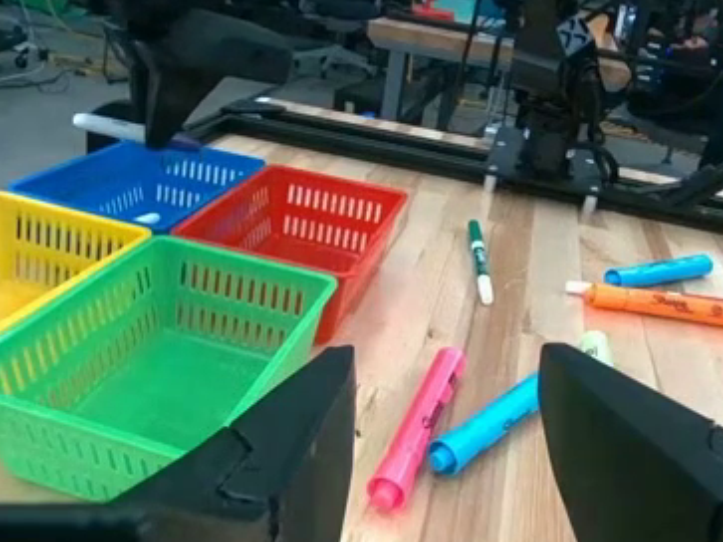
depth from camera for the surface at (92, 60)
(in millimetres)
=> The camera is 4283 mm from the surface at (92, 60).
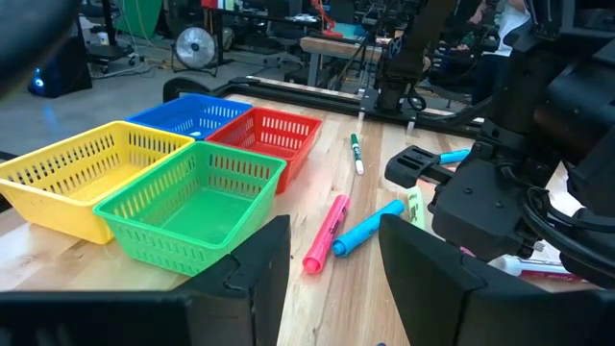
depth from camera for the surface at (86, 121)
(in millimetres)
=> The camera is 2483 mm from the surface at (86, 121).
